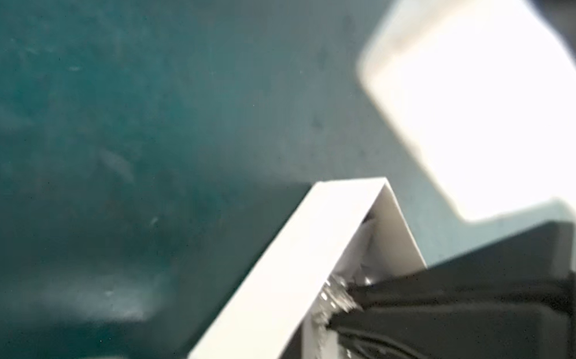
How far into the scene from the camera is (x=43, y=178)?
0.088 meters

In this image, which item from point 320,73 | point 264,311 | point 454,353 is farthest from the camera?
point 320,73

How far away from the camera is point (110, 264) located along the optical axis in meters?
0.096

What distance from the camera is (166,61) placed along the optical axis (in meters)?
0.108

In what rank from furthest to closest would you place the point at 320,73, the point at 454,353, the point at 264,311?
1. the point at 320,73
2. the point at 264,311
3. the point at 454,353

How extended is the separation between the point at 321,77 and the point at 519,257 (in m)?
0.089

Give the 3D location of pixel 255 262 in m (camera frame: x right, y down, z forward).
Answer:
(-0.010, 0.025, 0.124)

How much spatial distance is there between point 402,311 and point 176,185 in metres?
0.070

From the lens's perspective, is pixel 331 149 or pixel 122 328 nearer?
pixel 122 328

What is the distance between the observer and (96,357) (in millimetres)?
93

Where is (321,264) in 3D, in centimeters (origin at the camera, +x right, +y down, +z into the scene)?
(1.0, 2.3, 11.2)

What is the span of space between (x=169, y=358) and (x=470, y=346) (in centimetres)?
7.7

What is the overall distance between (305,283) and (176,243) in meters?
0.037

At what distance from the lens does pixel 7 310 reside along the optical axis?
0.083 metres

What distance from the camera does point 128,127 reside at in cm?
10.1

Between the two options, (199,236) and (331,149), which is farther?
(331,149)

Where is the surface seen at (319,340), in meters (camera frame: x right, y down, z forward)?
(0.010, 0.048, 0.122)

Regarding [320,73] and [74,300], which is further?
[320,73]

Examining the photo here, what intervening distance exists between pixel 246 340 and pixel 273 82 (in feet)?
0.252

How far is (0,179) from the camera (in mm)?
83

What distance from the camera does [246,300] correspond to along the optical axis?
114 mm

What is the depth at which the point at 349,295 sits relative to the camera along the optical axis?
0.404 feet

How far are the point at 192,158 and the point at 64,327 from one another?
0.050 meters
